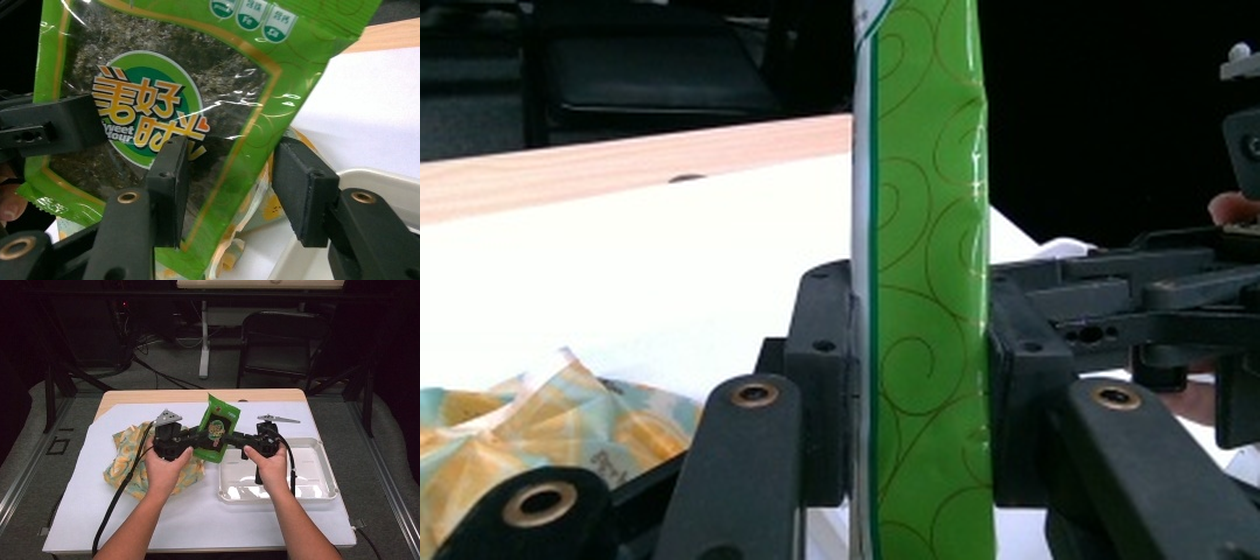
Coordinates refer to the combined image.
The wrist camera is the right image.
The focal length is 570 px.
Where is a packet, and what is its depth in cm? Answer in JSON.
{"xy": [921, 260], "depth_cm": 8.8}
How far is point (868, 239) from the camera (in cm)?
9.0
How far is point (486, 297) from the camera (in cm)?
30.1
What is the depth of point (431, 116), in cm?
137.2
